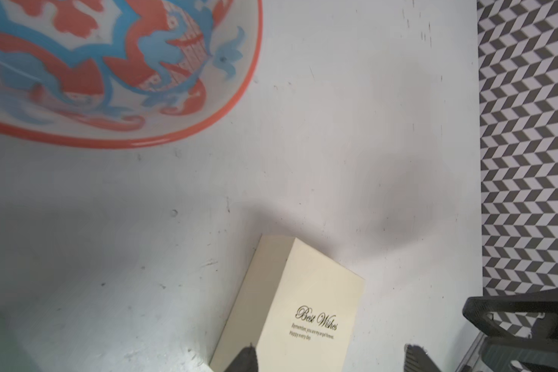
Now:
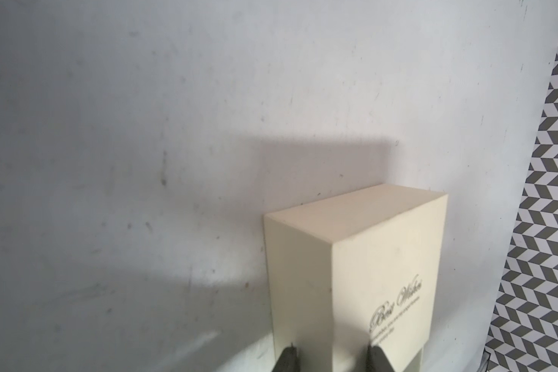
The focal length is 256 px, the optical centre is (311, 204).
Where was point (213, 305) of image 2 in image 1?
[251, 264]
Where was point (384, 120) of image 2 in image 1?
[328, 148]
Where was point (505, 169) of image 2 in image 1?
[451, 153]
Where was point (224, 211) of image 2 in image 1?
[248, 215]
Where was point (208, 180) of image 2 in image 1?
[239, 201]
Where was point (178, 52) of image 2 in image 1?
[219, 150]
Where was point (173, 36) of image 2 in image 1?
[217, 145]
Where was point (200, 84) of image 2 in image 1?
[229, 160]
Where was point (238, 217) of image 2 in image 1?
[255, 217]
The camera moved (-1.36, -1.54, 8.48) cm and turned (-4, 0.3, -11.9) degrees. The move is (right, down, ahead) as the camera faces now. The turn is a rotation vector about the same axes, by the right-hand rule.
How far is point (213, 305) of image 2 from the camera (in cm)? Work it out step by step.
In image 1: (251, 264)
Lens distortion: small, but non-square pixels can throw off triangulation
Estimated depth ~ 8.5 cm
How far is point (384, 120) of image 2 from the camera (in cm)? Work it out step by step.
In image 1: (328, 148)
Lens distortion: small
Without the rotation = (328, 148) rotated by (4, -0.3, 11.9) degrees = (340, 134)
Shift in x = 340 - 384 = -44 px
Pixels from centre = 340 - 311 = 29 px
Depth = (focal length * move right - pixels from centre * move ahead) / shift = (256 * (-1.36) - 29 * 8.48) / (-44) = (-348.16 - 245.92) / (-44) = -594.08 / (-44) = 13.5 cm
